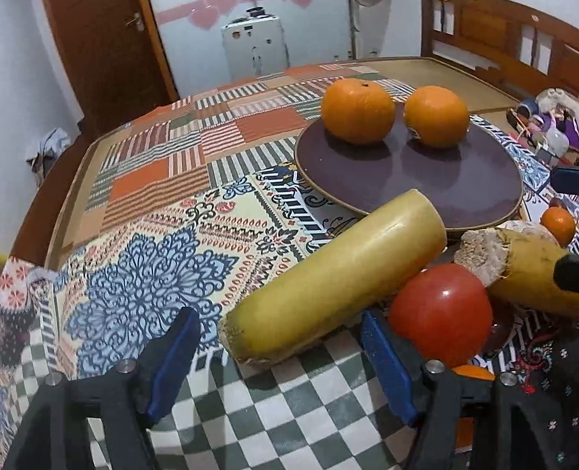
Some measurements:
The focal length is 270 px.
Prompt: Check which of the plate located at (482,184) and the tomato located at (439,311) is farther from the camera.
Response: plate

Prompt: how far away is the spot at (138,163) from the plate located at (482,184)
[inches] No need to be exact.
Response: 32

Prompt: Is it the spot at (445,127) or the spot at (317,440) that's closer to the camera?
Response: spot at (317,440)

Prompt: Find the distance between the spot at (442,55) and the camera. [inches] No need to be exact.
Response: 46

